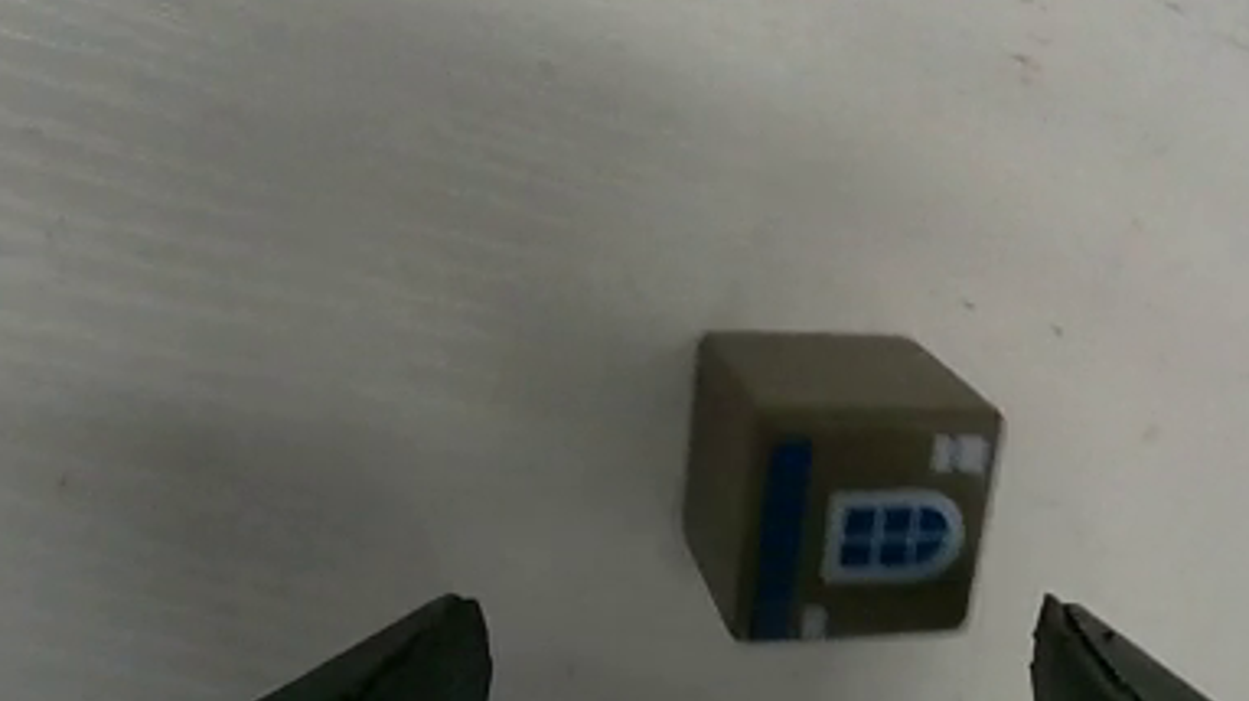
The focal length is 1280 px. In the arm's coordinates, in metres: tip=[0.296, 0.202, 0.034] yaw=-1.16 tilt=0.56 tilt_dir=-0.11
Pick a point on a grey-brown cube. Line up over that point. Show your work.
Grey-brown cube: pixel (846, 490)
Going straight down, the gripper lands at: (759, 634)
Gap right in the image ≈ 0.009 m
Gap up in the image ≈ 0.020 m
Image right, in the arm's axes = (cos(yaw), sin(yaw)) = (cos(-1.16), sin(-1.16)) = (0.399, -0.917)
Image up, in the arm's axes = (-sin(yaw), cos(yaw)) = (0.917, 0.399)
Move = gap right × image right + gap up × image up = 0.009 × (0.399, -0.917) + 0.020 × (0.917, 0.399) = (0.022, 0.000) m
Target = tip + move = (0.296, 0.202) + (0.022, 0.000) = (0.318, 0.202) m
Length of the move = √(0.022² + 0.000²) = 0.022 m
Lined up to begin with (within 0.02 m)? 0.022 ≥ 0.02, so no
